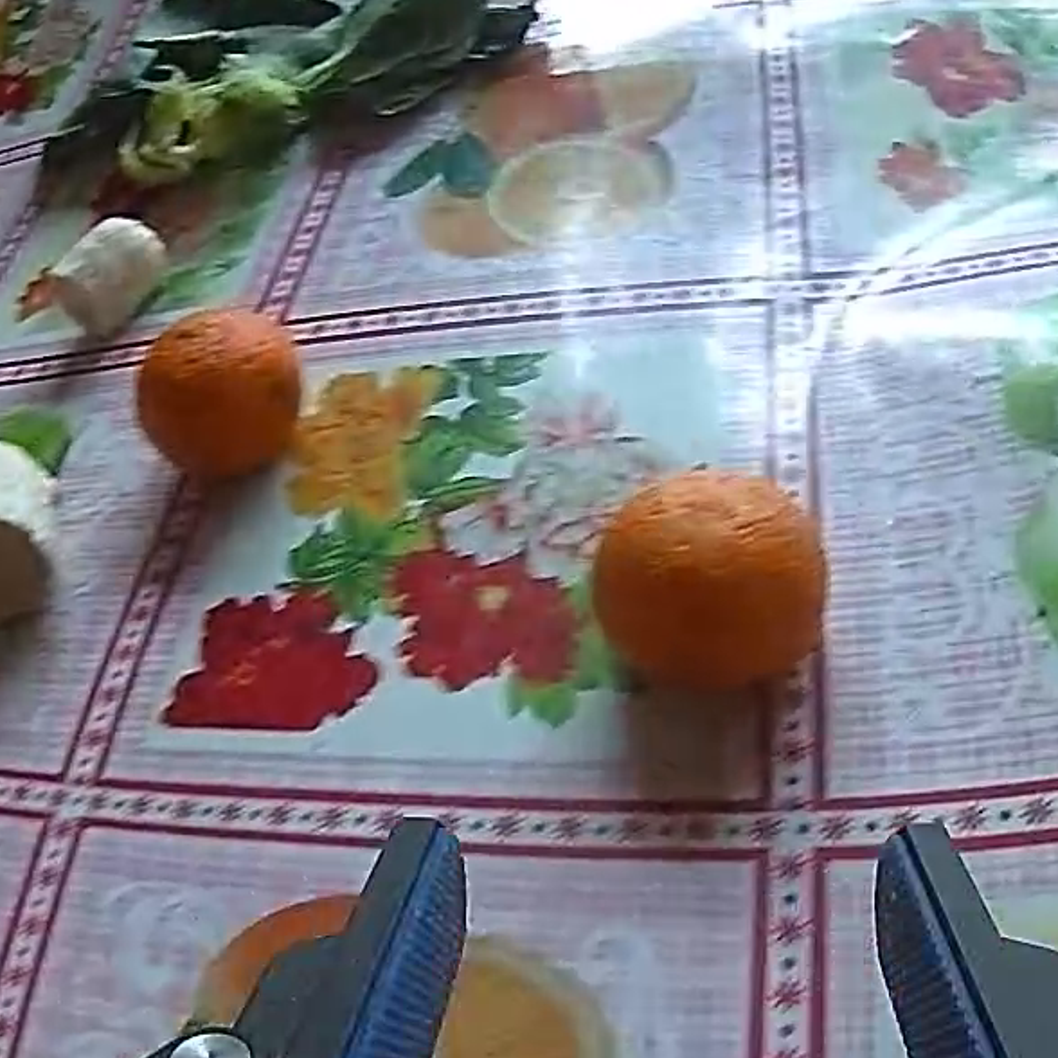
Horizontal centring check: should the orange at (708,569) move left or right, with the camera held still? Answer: left
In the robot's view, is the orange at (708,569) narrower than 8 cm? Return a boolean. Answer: True
